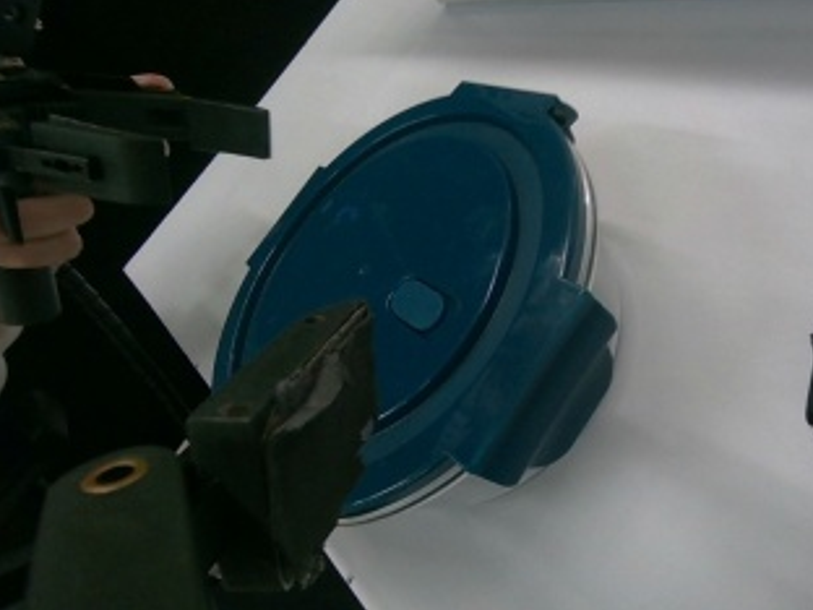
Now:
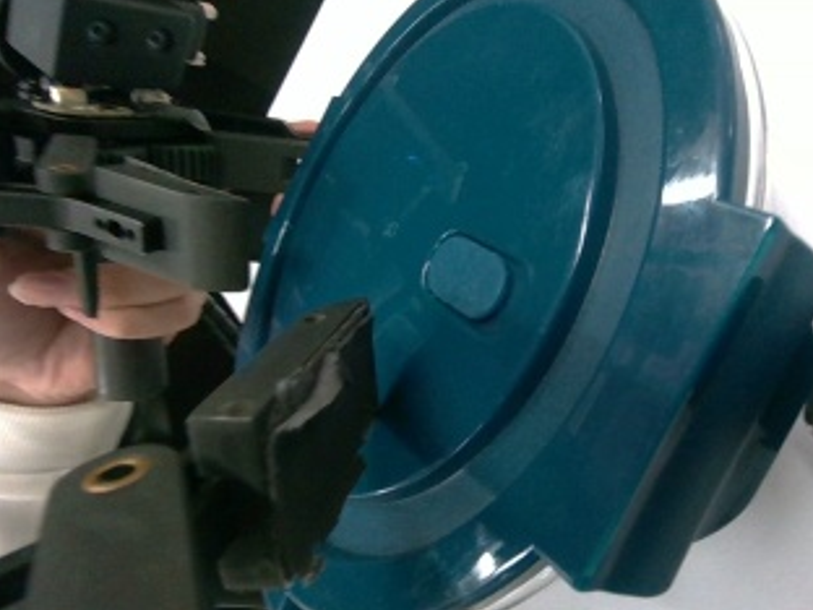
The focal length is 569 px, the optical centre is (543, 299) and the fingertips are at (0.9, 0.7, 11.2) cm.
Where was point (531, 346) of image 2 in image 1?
[451, 350]
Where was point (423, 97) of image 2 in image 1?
[392, 187]
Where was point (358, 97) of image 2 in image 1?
[341, 172]
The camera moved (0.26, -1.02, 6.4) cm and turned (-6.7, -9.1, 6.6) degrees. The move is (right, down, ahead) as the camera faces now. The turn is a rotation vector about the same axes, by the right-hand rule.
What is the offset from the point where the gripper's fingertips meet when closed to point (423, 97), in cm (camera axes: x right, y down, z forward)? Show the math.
Match in image 1: (392, 187)
Lens distortion: small
With the camera's turn undone = (392, 187) rotated by (6.7, 9.1, -6.6) degrees = (467, 134)
Shift in x = 467 - 423 = 44 px
Pixels from centre = 467 - 543 = -76 px
Depth = (focal length · move right - pixels from centre · move ahead) / shift = (569 · 0.26 - (-76) · 6.4) / 44 = (147.94 - (-486.4)) / 44 = 634.34 / 44 = 14.4 cm
Right of the camera = (x - centre x) · depth / focal length = (423 - 543) · 14.4 / 569 = -3.0 cm
Down from the camera = (y - centre y) · depth / focal length = (97 - 299) · 14.4 / 569 = -5.1 cm
Offset = (right, down, depth) - fingertips = (-3.0, -5.1, 14.4) - (0.9, 0.7, 11.2) = (-3.9, -5.8, 3.2) cm
Between the fingers? no
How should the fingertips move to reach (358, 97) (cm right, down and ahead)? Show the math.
Match in image 1: (341, 172)
Lens distortion: small
With the camera's turn undone = (341, 172) rotated by (6.7, 9.1, -6.6) degrees = (417, 126)
Shift in x = 417 - 358 = 59 px
Pixels from centre = 417 - 543 = -126 px
Depth = (focal length · move right - pixels from centre · move ahead) / shift = (569 · 0.26 - (-126) · 6.4) / 59 = (147.94 - (-806.4)) / 59 = 954.34 / 59 = 16.2 cm
Right of the camera = (x - centre x) · depth / focal length = (358 - 543) · 16.2 / 569 = -5.3 cm
Down from the camera = (y - centre y) · depth / focal length = (97 - 299) · 16.2 / 569 = -5.8 cm
Offset = (right, down, depth) - fingertips = (-5.3, -5.8, 16.2) - (0.9, 0.7, 11.2) = (-6.2, -6.5, 5.0) cm
Between the fingers? no
